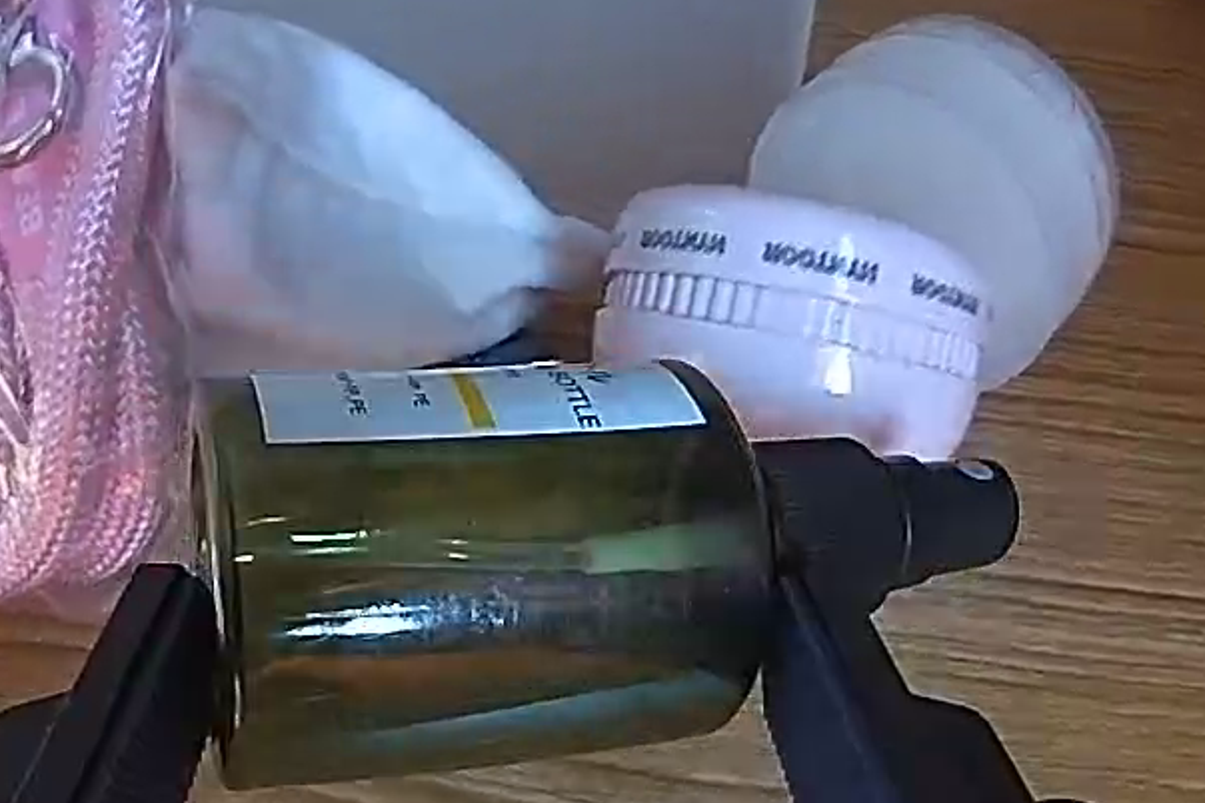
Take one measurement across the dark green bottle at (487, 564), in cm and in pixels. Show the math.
Real span ≈ 3.7 cm
Edge pixels: (471, 369), (505, 763)
Span in pixels = √((505 − 471)² + (763 − 369)²) = 395 px
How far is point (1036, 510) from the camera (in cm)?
19.7
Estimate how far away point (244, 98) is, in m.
0.167
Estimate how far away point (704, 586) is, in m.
0.109
